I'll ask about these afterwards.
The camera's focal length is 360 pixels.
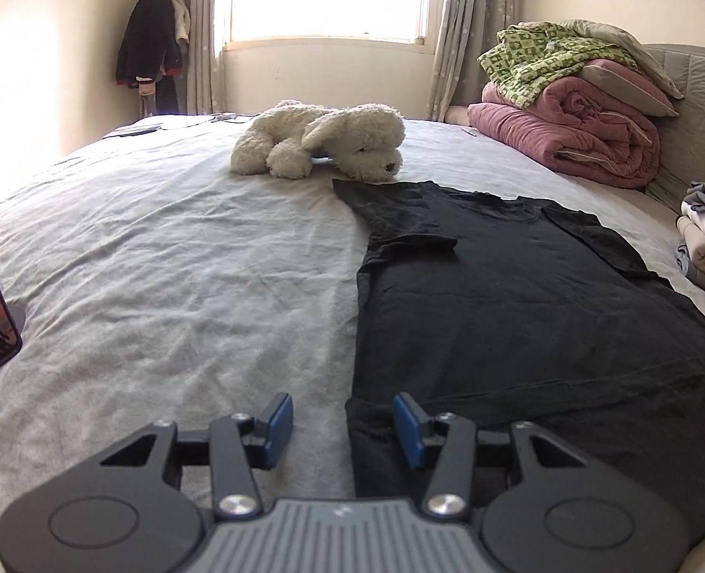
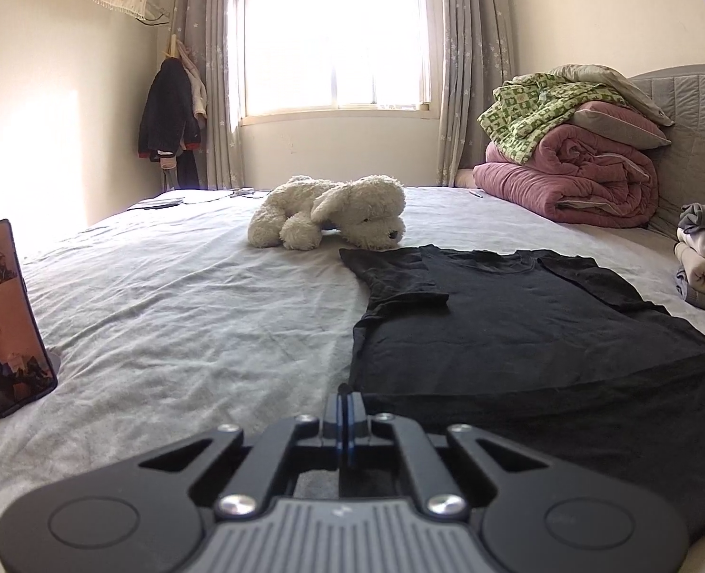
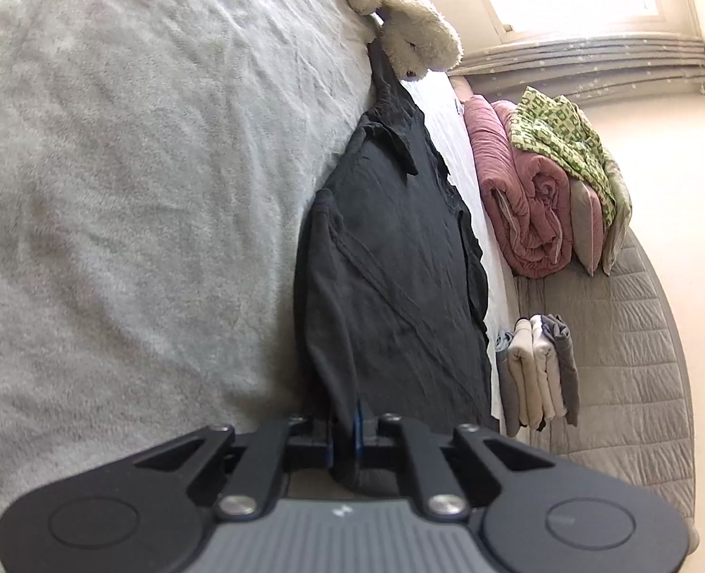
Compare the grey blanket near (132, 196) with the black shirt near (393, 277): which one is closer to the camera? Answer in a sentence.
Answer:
Pretty sure it's the grey blanket.
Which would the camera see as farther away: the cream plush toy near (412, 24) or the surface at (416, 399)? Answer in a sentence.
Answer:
It would be the cream plush toy near (412, 24).
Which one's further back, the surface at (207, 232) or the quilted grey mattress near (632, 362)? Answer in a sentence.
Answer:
The quilted grey mattress near (632, 362) is more distant.
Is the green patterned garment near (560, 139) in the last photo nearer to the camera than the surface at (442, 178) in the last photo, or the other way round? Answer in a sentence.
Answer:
The surface at (442, 178) in the last photo is closest.
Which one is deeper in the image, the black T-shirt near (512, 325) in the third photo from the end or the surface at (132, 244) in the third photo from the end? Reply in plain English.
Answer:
Farther: the surface at (132, 244) in the third photo from the end
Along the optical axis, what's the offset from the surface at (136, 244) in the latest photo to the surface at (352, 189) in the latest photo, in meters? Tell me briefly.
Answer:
Just about 0.134 meters.
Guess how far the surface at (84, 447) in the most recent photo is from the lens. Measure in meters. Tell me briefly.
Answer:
About 0.063 meters from the camera.
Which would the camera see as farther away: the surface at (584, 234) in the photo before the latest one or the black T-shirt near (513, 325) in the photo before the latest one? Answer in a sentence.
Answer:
My answer is the surface at (584, 234) in the photo before the latest one.
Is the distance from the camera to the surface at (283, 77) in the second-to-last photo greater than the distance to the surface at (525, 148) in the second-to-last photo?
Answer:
yep
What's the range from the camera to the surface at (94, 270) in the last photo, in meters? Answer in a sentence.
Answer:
I'd estimate 0.077 meters.
